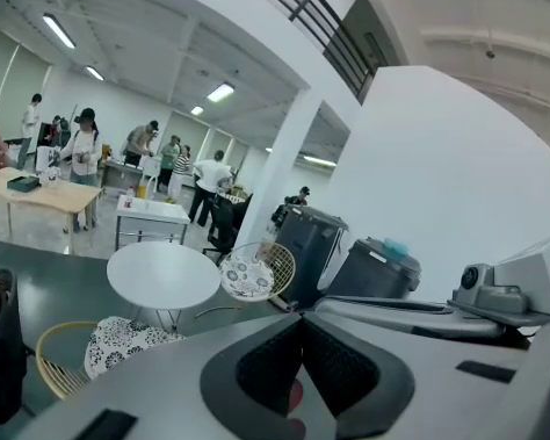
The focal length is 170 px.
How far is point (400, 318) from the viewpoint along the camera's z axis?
64mm

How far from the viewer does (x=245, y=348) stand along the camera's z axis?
0.214 feet

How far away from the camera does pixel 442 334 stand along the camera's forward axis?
0.047m

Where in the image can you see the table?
(163,272)

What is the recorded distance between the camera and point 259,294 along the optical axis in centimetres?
124.8

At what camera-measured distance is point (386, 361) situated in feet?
0.152

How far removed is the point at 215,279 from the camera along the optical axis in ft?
3.004

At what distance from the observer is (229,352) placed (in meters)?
0.062
